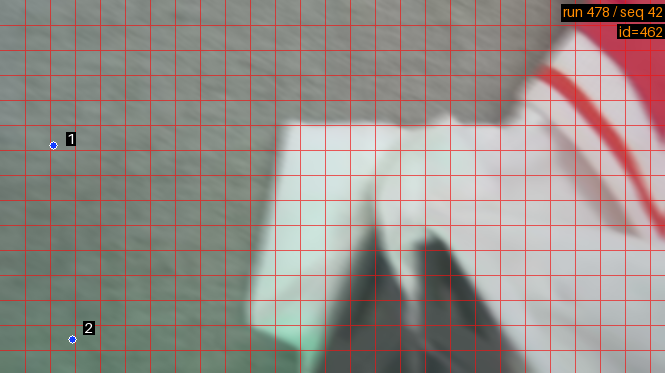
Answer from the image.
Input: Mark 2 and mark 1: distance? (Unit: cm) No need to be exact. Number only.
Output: 3
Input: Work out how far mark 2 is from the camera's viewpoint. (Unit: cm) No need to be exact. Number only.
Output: 10
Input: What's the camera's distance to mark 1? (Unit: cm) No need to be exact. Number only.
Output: 11
